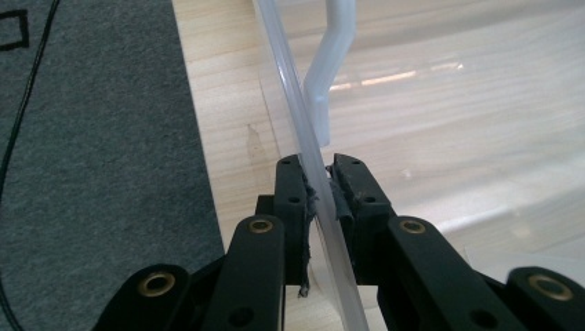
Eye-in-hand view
I'd like the distance from the camera to point <11, 163>. Answer: Roughly 0.767 meters.
what is distance between point <516, 164> and point <15, 82> Answer: Roughly 1.112 meters.
What's the 3D distance point <11, 163> to point <435, 88>? Answer: Roughly 0.998 meters.
